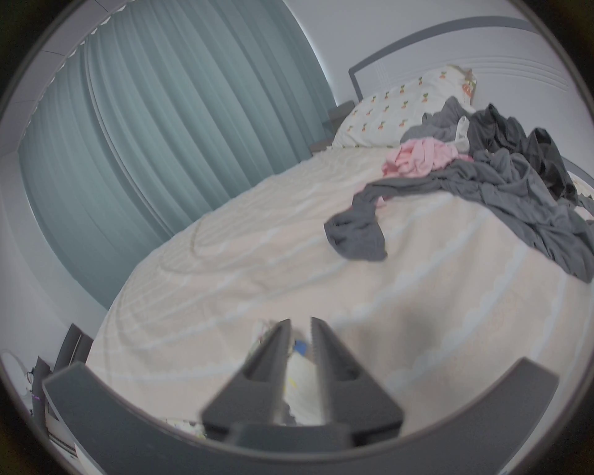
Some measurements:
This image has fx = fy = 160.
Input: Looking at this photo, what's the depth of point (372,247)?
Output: 18.9 cm.
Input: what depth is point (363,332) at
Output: 13.2 cm.
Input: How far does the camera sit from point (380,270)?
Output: 17.6 cm.
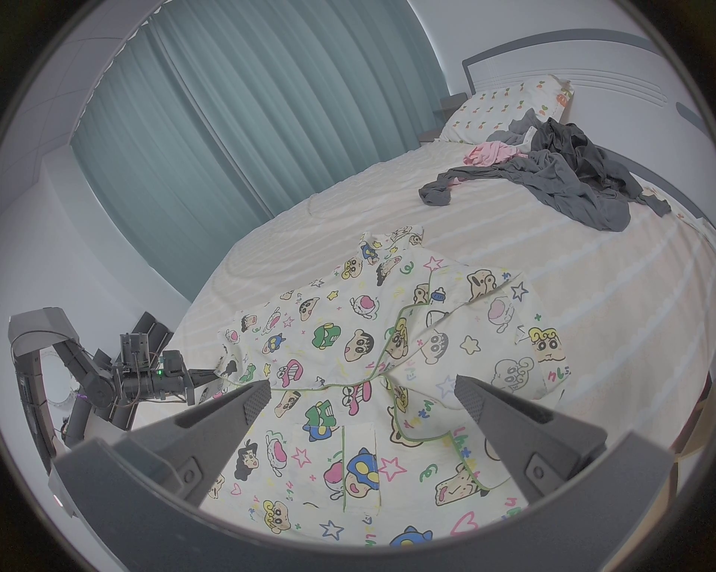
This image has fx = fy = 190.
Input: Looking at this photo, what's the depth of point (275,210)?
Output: 145.2 cm.
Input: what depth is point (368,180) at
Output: 86.6 cm.
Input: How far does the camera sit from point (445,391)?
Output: 16.3 cm.
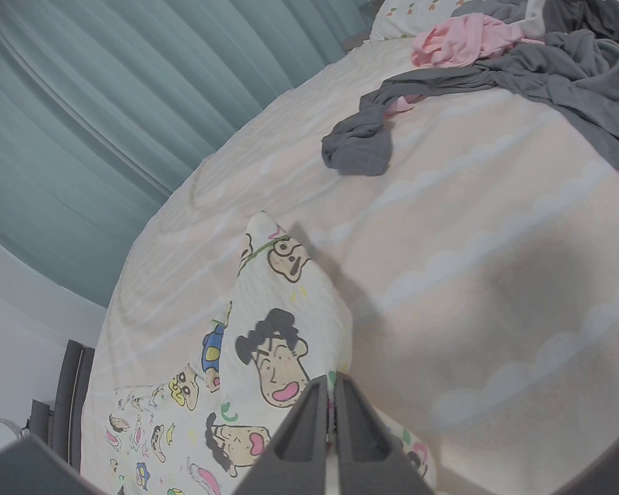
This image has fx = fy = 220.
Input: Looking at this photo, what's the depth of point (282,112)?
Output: 60.8 cm.
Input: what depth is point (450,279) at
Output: 11.5 cm.
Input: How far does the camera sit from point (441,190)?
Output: 15.3 cm.
